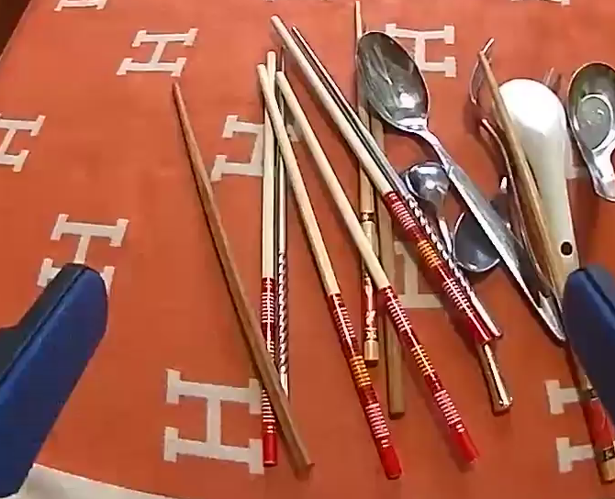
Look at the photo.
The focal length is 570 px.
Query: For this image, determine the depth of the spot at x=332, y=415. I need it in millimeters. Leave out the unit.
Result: 250
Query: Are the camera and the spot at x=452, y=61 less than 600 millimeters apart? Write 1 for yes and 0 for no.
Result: 1
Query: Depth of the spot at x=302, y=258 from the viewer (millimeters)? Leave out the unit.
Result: 284
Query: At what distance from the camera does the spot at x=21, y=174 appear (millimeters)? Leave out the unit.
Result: 322
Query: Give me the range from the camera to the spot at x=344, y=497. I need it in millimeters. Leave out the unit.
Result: 233
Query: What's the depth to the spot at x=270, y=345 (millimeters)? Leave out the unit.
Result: 264
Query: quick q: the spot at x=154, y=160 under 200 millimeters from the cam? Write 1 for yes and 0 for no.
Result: 0
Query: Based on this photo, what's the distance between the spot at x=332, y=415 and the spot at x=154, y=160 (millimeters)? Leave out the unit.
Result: 174
